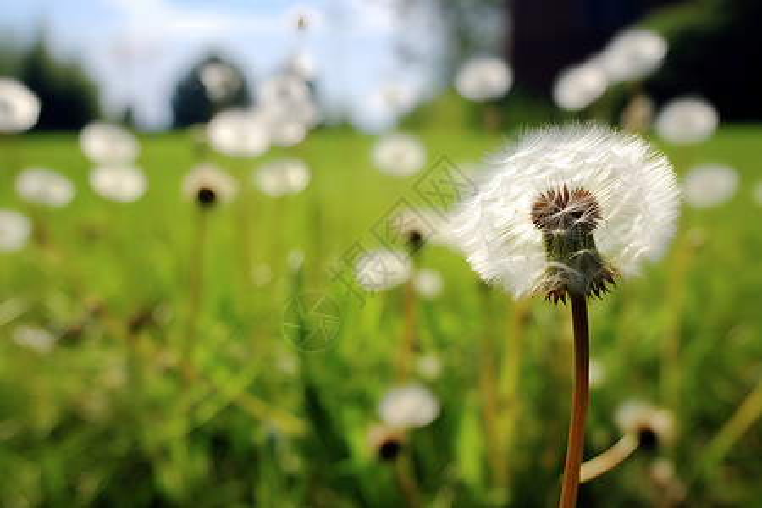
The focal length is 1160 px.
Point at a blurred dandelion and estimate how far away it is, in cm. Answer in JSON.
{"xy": [686, 121], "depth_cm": 82.8}
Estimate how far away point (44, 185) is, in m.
0.846
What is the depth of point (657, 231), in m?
0.409
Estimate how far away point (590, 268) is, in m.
0.393
